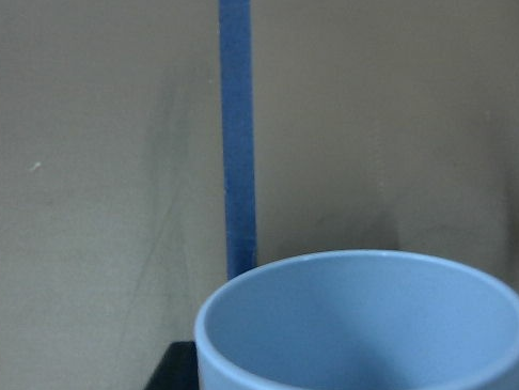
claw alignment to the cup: Left: 0.1 cm, then up: 0.7 cm.
